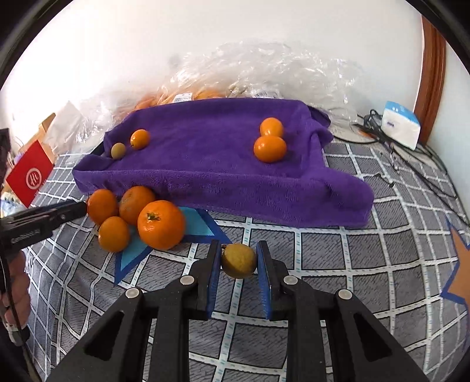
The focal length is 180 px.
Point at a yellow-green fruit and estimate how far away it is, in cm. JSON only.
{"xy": [238, 261], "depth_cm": 10.1}
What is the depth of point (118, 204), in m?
0.165
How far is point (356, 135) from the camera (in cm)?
24.9
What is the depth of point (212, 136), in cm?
24.9
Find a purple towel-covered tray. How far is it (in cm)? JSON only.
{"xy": [206, 179], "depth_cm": 14.6}
